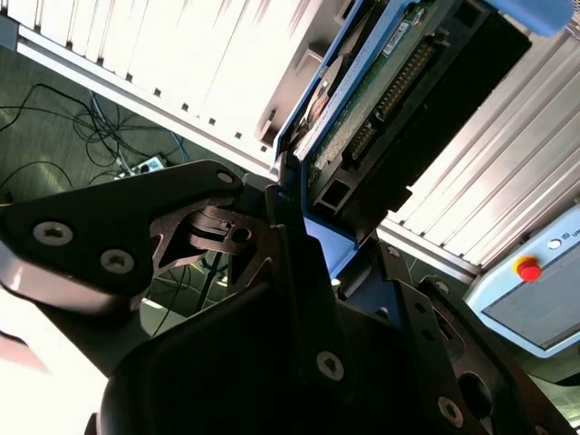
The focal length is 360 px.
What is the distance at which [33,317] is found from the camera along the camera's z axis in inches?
2.57

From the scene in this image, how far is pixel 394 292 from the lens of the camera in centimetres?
10.4

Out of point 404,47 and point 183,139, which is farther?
point 183,139

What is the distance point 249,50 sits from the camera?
1.448ft

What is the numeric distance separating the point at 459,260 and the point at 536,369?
186.0cm

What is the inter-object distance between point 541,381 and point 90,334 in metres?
2.478

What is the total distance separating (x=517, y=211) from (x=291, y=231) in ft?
1.809

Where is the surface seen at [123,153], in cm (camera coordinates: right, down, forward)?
(-67.5, -25.4, 145.6)

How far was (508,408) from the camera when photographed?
0.090 m

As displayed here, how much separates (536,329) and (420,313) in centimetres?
66.5

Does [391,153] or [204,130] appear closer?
[391,153]

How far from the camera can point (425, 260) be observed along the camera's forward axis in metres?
0.590

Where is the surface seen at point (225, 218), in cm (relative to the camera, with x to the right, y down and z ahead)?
(-1.8, 0.1, 10.4)

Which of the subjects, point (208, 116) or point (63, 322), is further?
point (208, 116)

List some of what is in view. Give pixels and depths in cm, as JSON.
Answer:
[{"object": "red button", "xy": [526, 268], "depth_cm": 51.5}]

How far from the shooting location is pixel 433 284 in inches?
4.88

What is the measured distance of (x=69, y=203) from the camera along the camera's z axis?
0.244ft

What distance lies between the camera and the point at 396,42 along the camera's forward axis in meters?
0.120
